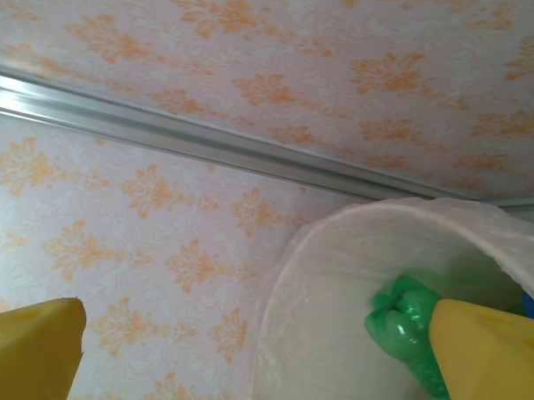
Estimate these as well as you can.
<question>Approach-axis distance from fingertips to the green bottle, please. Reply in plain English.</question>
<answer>Looks like 119 mm.</answer>
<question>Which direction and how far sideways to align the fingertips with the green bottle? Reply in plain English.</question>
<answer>106 mm right, roughly.</answer>
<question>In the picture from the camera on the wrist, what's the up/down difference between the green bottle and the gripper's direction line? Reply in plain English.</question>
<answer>133 mm down.</answer>
